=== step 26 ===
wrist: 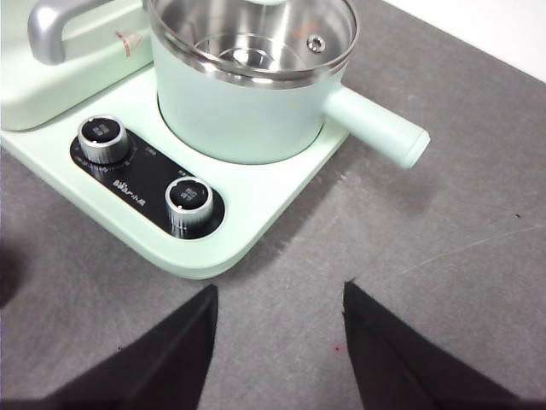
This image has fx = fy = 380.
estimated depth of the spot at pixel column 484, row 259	38.3 cm
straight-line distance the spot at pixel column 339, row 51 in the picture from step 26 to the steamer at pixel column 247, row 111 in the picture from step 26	9.4 cm
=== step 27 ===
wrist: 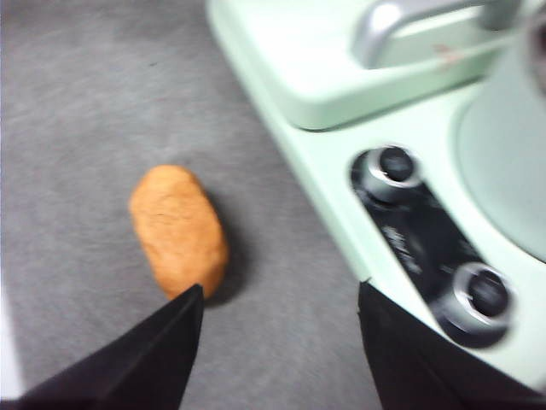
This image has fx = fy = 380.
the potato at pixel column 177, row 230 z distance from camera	23.5 cm
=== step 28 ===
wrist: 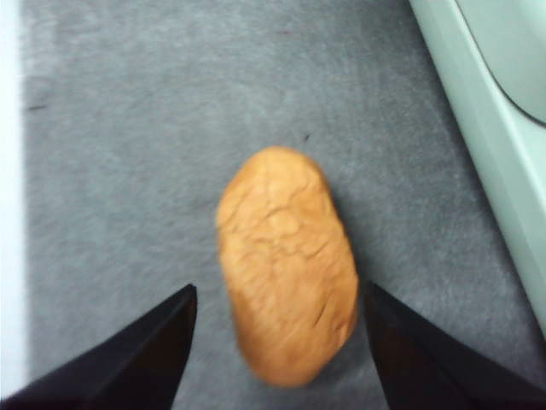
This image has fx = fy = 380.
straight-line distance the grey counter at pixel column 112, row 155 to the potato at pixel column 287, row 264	11.7 cm
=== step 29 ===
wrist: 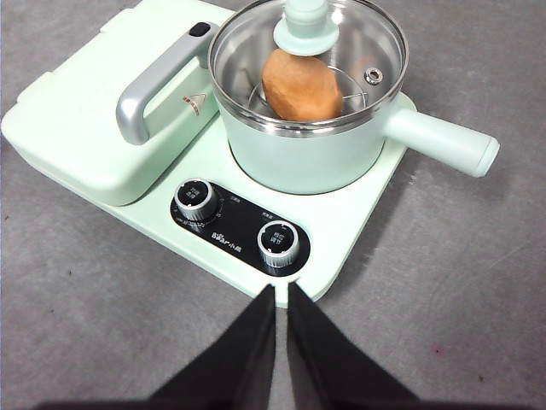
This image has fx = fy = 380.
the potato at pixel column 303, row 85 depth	30.3 cm
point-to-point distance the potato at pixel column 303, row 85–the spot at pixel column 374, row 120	6.2 cm
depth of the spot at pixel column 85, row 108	37.1 cm
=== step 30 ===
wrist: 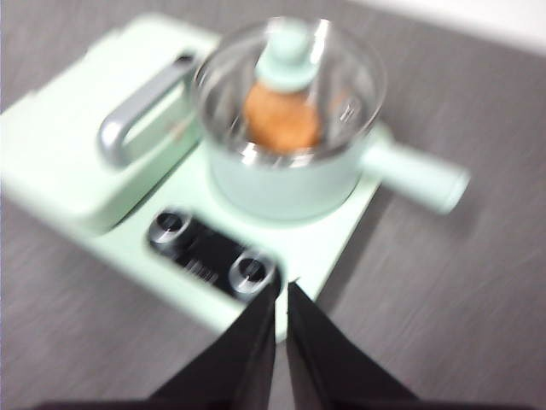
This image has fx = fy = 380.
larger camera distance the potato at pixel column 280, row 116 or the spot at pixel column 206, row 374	the potato at pixel column 280, row 116
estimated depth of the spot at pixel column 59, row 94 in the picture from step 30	40.5 cm
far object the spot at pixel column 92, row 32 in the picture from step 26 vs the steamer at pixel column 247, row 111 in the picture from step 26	the spot at pixel column 92, row 32 in the picture from step 26
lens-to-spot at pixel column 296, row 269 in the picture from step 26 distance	33.9 cm
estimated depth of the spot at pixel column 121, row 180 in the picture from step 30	33.9 cm
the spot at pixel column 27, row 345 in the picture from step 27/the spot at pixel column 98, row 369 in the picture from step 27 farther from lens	the spot at pixel column 27, row 345 in the picture from step 27
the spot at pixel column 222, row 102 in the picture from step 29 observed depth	29.5 cm
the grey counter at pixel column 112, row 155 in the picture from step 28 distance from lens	19.7 cm
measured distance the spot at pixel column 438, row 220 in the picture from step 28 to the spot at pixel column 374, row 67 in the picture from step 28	9.3 cm
